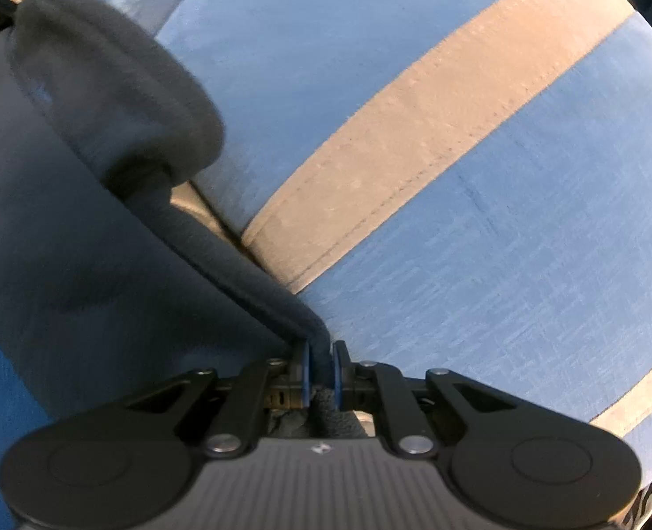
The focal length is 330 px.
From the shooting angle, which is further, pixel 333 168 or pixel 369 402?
pixel 333 168

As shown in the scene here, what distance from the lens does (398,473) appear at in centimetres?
4.7

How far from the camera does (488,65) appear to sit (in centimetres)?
12.1

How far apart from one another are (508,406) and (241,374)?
2.80 inches

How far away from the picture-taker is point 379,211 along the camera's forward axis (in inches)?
6.05

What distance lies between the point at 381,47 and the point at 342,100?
3.4 centimetres

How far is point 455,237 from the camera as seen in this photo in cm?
14.7

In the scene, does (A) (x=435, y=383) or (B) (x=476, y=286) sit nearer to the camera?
(A) (x=435, y=383)

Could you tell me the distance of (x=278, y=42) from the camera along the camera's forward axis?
0.14 meters

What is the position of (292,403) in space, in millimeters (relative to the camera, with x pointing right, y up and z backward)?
(-10, -41, -92)

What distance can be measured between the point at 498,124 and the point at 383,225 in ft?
0.25

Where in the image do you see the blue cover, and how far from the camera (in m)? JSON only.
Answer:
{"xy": [497, 280], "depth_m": 0.146}

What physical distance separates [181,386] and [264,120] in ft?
0.44

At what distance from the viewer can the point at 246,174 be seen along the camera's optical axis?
0.17 meters

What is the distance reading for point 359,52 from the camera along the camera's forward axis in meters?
0.14

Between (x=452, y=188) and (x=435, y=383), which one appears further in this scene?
(x=452, y=188)

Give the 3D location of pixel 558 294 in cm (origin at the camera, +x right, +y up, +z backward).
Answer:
(12.0, -1.5, -13.8)

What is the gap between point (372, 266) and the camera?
163 mm
